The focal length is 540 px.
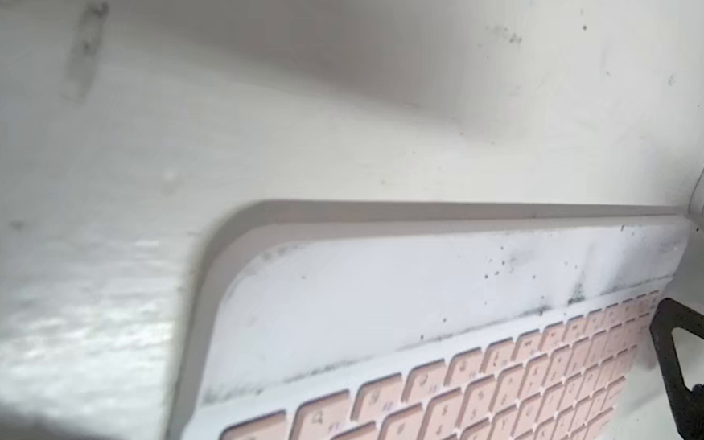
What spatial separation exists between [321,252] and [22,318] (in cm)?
4.5

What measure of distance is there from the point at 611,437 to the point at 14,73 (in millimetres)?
328

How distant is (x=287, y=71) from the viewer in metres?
0.086

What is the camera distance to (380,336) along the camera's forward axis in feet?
0.399

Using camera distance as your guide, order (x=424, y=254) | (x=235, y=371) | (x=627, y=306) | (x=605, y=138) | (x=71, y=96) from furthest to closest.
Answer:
(x=627, y=306) → (x=605, y=138) → (x=424, y=254) → (x=235, y=371) → (x=71, y=96)

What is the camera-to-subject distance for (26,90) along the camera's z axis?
6.7cm

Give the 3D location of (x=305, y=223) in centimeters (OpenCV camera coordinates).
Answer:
(-0.8, 0.0, 10.1)

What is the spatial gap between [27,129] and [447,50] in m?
0.071

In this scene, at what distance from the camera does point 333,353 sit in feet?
0.374

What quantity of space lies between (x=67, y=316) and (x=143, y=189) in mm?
19

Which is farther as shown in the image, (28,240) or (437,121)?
(437,121)

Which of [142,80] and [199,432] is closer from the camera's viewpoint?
[142,80]

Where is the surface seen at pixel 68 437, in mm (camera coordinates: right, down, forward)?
(-42, 30, 89)

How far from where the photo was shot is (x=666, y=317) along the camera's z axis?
0.858 feet

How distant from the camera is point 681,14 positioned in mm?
164

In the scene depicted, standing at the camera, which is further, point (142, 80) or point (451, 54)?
point (451, 54)

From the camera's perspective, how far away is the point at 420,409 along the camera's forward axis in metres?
0.145

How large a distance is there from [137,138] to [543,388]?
168 mm

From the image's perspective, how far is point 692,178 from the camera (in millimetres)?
238

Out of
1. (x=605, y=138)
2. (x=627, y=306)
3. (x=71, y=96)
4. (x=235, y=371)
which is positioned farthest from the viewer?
(x=627, y=306)

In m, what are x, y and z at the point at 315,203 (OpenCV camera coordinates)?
(-0.006, -0.003, 0.101)

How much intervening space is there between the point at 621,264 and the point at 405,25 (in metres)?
0.153

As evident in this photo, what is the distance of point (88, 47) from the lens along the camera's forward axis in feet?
0.225
